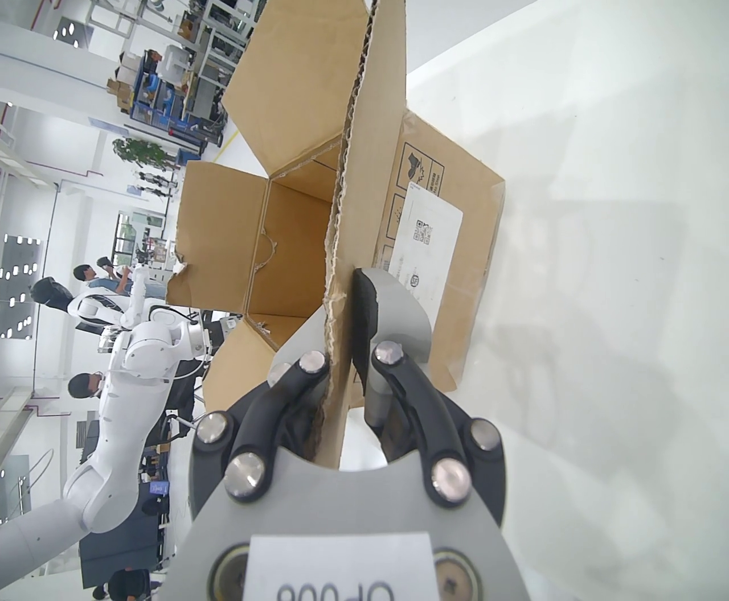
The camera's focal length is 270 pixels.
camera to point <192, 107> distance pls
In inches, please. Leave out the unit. 158.5
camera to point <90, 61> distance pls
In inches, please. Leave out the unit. 151.0
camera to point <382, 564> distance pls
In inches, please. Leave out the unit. 1.7
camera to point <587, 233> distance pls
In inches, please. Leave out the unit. 8.9
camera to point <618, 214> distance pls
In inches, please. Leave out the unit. 8.3
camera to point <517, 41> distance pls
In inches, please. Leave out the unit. 11.4
